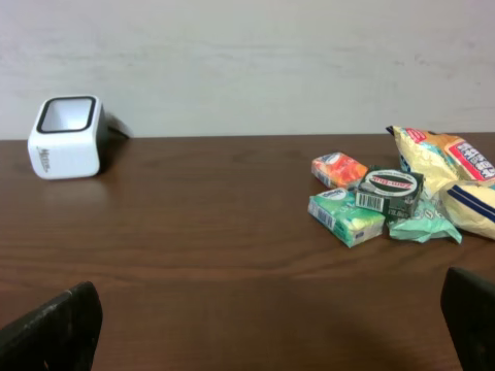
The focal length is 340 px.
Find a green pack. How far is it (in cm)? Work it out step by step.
Pixel: (354, 223)
Edges: (321, 194), (373, 236)
Apparent size = sqrt((373 - 321)^2 + (236 - 194)^2) = 67 px
Real size ≈ 7.6 cm
Distance = focal length * real size / apparent size = 340 * 7.6 / 67 = 38.6 cm
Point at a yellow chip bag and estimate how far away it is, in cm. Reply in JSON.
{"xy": [485, 210], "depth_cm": 34.3}
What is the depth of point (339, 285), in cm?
31.6
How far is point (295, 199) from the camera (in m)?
0.441
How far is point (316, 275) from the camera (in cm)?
32.7
